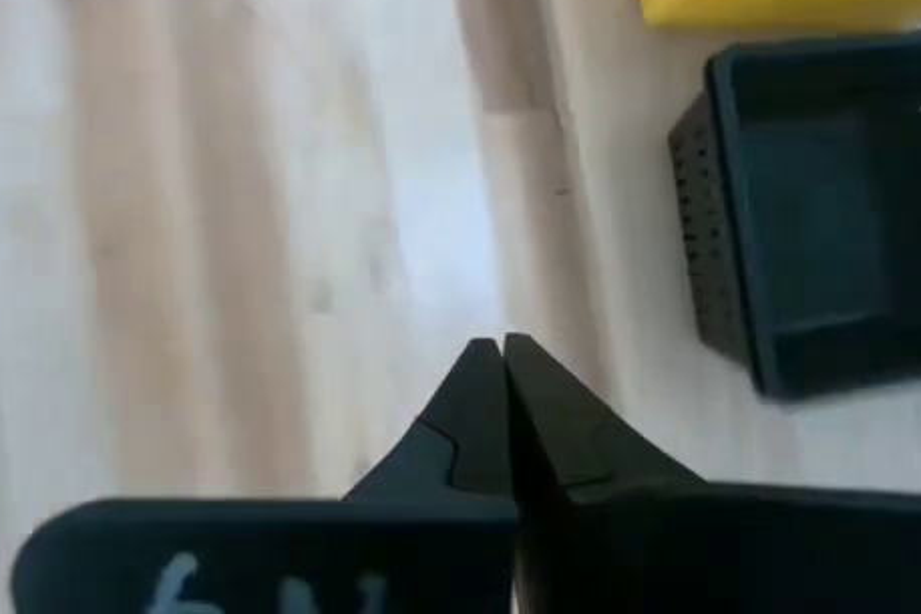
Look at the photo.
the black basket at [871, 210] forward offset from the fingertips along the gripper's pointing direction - 17.3 cm
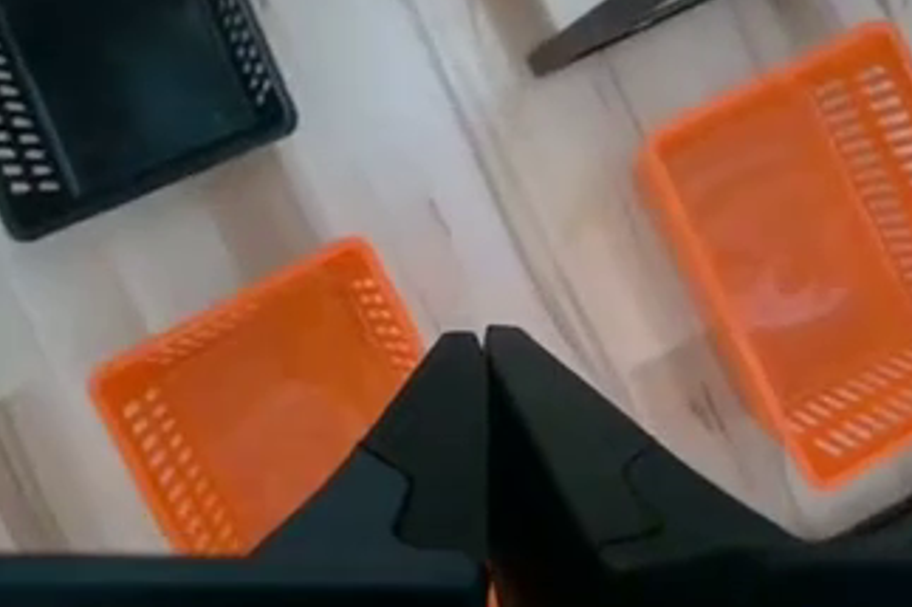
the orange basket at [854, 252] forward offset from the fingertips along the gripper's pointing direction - 27.6 cm
